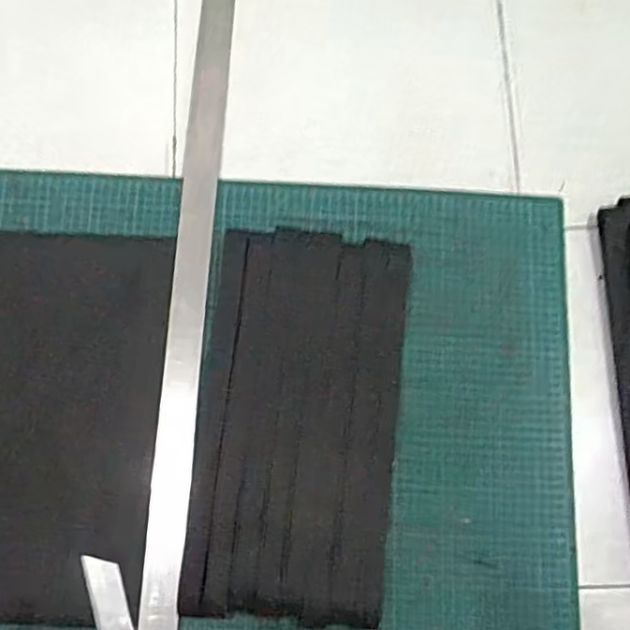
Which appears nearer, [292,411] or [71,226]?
[292,411]

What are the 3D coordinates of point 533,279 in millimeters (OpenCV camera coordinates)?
(240, -31, 711)

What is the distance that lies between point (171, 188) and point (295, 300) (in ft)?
0.658

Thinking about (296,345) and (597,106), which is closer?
(296,345)

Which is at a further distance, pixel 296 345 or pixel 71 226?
pixel 71 226

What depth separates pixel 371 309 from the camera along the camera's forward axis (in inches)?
26.49

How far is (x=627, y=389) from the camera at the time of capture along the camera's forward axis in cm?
66.4

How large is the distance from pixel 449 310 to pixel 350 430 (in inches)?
6.82

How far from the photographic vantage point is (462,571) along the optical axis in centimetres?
60.4

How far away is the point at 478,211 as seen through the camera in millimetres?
742

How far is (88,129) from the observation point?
78.3cm

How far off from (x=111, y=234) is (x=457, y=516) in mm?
490

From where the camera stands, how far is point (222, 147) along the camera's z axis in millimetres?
764

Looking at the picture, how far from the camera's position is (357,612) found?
0.580 metres

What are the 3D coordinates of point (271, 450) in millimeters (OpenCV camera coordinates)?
(-44, 143, 620)

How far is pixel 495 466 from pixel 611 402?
146mm

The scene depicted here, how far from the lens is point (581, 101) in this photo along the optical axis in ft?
2.608

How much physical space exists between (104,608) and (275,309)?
1.313 ft

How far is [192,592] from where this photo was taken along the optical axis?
22.67 inches

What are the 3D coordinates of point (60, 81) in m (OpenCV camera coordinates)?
(-0.306, -0.267, 0.804)

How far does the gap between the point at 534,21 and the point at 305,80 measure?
28.2 cm
